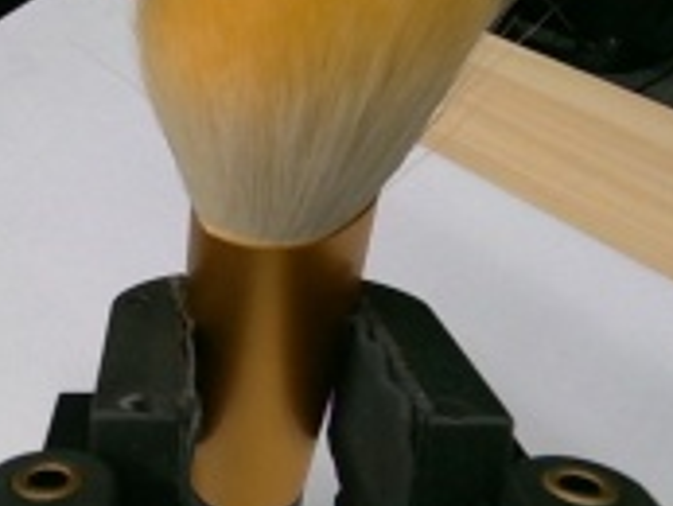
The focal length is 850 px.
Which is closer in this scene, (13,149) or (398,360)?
(398,360)

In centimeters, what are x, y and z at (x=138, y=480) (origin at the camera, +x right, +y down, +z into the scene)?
(-1.7, 2.0, 7.2)

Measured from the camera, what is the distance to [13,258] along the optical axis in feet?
1.068

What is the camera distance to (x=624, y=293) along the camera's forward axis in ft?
0.992

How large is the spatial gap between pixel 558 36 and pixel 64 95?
1.135 m

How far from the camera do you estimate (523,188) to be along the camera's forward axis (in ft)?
1.204

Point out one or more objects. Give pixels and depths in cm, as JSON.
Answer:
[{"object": "brush", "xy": [285, 227], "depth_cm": 8.3}]

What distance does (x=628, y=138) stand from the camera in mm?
383

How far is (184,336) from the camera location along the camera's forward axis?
0.088 meters

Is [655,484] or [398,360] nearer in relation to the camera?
[398,360]

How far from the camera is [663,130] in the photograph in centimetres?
38.4

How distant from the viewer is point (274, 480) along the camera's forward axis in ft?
0.345

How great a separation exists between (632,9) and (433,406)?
1.371m

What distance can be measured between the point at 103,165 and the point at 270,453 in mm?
279

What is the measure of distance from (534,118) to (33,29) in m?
0.253

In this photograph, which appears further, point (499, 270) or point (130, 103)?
point (130, 103)

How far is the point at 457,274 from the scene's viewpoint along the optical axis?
30.9cm

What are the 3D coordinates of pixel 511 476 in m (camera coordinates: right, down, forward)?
(0.014, 0.019, 0.074)
